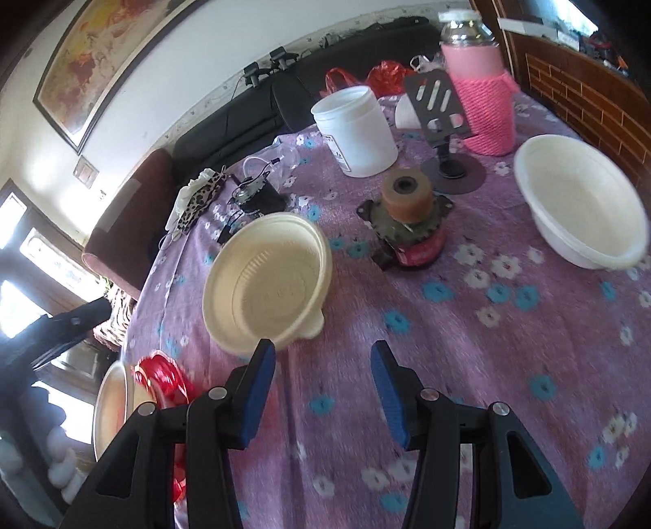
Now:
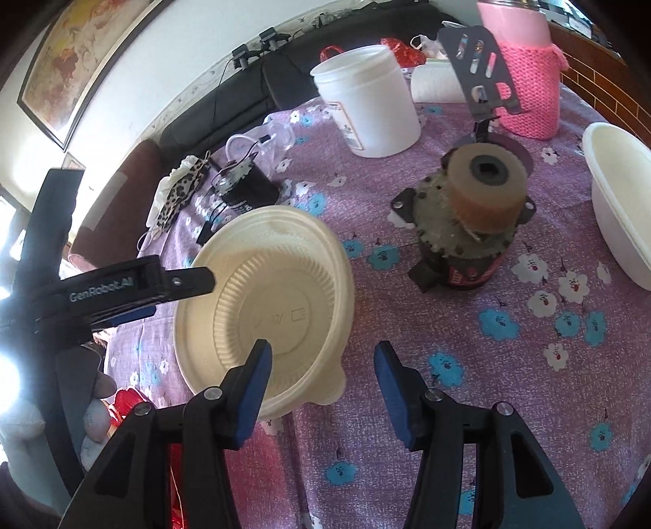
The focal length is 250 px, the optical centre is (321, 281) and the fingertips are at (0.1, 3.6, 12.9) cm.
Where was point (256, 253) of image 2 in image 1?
[265, 247]
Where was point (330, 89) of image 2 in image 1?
[324, 126]
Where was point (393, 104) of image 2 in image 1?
[373, 136]
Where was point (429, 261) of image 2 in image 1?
[384, 248]
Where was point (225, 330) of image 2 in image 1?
[241, 304]
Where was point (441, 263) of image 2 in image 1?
[389, 247]
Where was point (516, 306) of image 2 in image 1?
[454, 280]
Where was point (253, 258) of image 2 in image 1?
[263, 251]
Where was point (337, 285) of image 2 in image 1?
[321, 266]
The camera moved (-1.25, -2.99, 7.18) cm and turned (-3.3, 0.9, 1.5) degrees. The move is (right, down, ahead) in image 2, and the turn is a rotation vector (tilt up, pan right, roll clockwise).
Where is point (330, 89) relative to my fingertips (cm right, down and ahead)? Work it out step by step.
In image 1: (324, 126)
Lens distortion: too large to triangulate
Estimated depth ≈ 17.4 cm
Right of the camera ≈ 0.7 cm
Down from the camera ≈ -17.0 cm
Offset = (right, down, depth) − fingertips = (0.7, -17.0, 17.4) − (0.1, 3.6, 12.9) = (0.6, -20.6, 4.5) cm
Between the fingers? no
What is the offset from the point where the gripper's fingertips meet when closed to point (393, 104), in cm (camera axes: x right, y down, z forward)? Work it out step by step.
In image 1: (373, 136)
Lens distortion: too large to triangulate
Estimated depth ≈ 17.8 cm
Right of the camera ≈ 6.5 cm
Down from the camera ≈ -16.0 cm
Offset = (right, down, depth) − fingertips = (6.5, -16.0, 17.8) − (0.1, 3.6, 12.9) = (6.4, -19.6, 4.9) cm
Between the fingers? no
